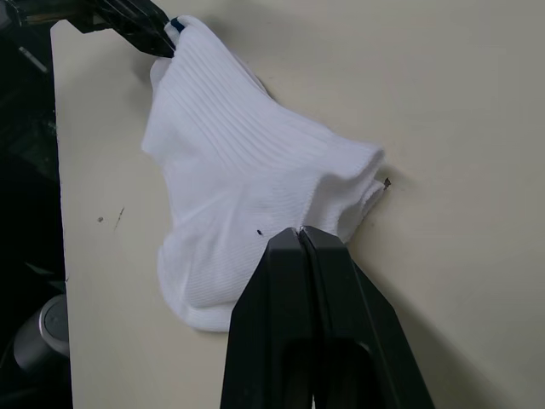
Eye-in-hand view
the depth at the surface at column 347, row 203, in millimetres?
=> It's 116 mm away.
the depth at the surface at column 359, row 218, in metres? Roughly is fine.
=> That's 0.12 m.
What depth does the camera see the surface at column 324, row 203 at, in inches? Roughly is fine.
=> 4 in or so.
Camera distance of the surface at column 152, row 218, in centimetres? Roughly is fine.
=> That's 19 cm.
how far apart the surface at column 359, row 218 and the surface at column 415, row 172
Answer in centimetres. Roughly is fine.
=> About 3 cm.
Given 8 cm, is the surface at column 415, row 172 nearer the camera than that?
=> no
